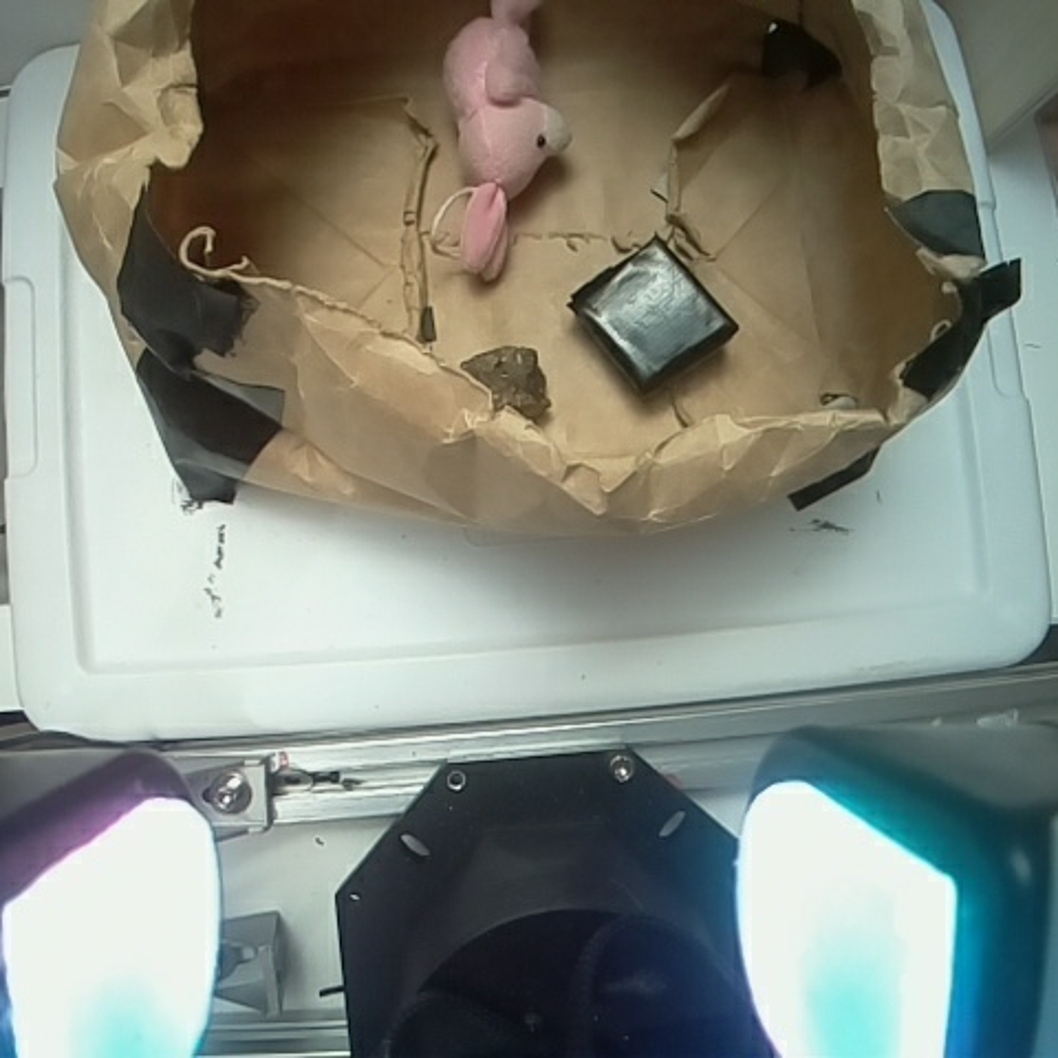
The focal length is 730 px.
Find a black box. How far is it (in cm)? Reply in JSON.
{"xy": [655, 314], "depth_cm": 26.4}
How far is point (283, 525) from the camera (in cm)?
28.1
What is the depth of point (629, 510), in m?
0.171
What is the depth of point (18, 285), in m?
0.289
